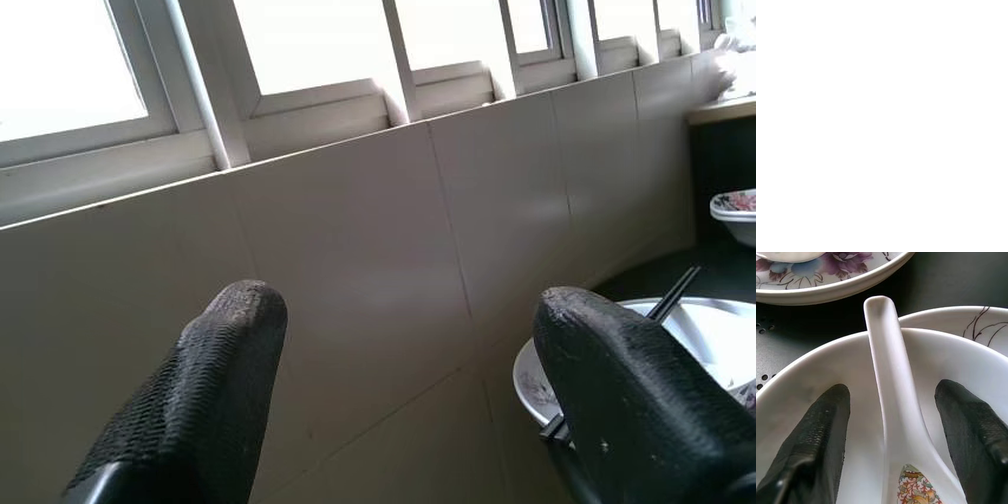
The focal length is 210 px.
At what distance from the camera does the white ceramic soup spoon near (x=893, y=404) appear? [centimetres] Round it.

10 centimeters

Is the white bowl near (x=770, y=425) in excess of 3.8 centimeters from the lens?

yes

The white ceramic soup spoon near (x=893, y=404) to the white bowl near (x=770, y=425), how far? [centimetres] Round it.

5 centimeters

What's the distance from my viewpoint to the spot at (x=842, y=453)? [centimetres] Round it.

9 centimeters

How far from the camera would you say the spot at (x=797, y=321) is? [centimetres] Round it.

16 centimeters

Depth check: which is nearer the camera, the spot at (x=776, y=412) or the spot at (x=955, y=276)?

the spot at (x=776, y=412)

